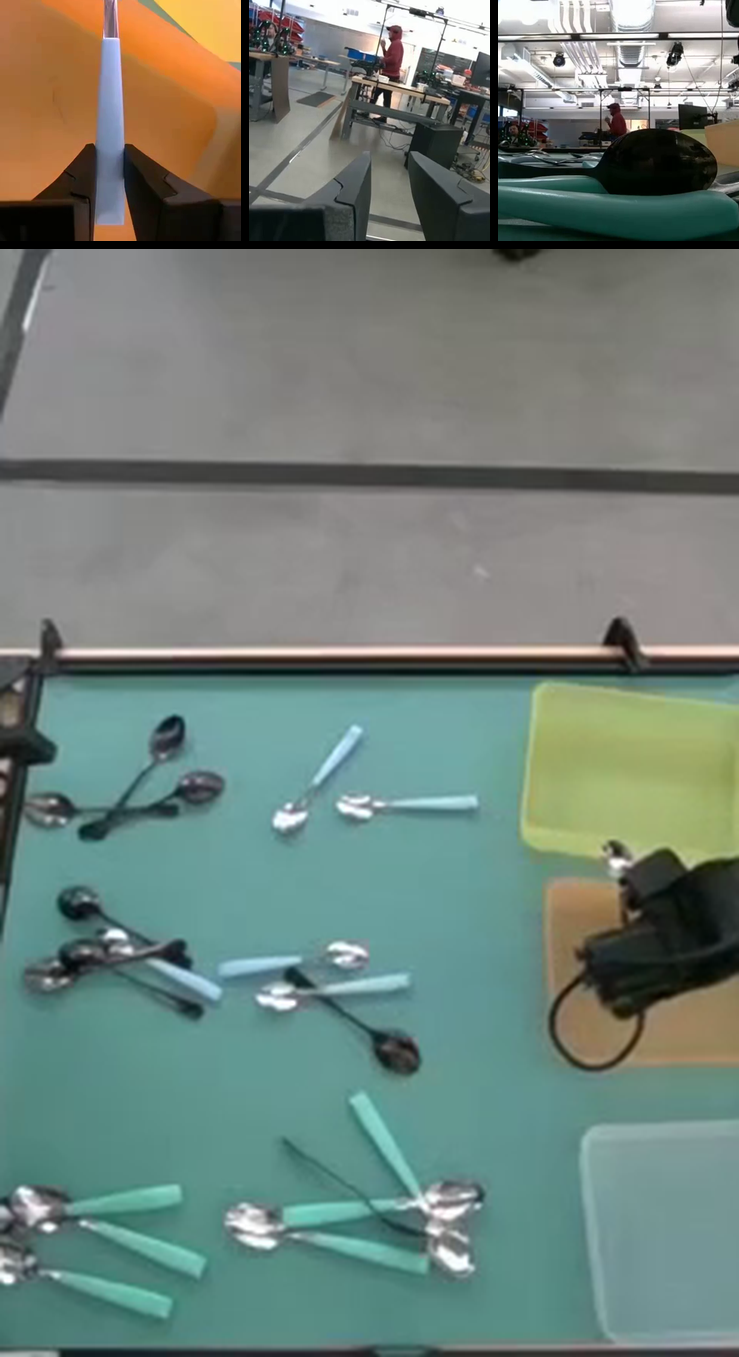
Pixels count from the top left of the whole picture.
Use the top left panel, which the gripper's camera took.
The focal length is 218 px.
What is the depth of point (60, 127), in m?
0.179
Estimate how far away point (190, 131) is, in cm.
20.3
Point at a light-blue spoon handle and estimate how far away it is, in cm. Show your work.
Position in the image: (108, 100)
Edge pixels: (98, 112), (123, 112)
Apparent span = 123 - 98 = 25 px
Actual span ~ 1.2 cm
Distance from the camera = focal length * actual span / apparent span = 218 * 1.2 / 25 = 10.5 cm
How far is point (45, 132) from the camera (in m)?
0.177
